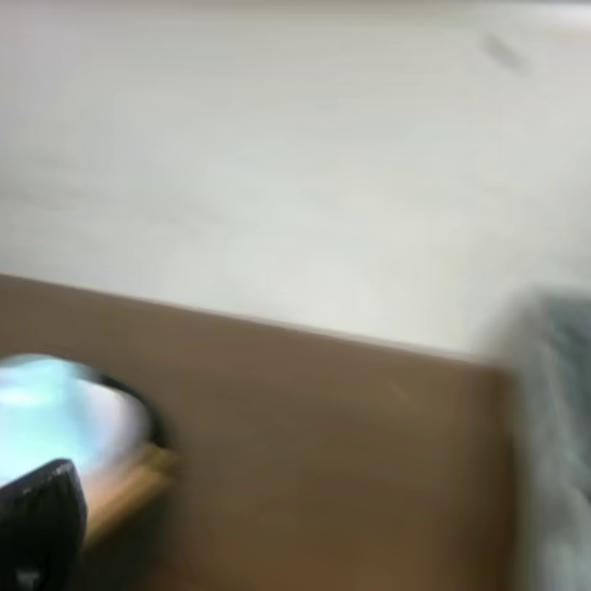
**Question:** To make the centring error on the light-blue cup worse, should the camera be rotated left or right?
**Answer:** right

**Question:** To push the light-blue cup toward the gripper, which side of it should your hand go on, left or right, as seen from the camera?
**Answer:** left

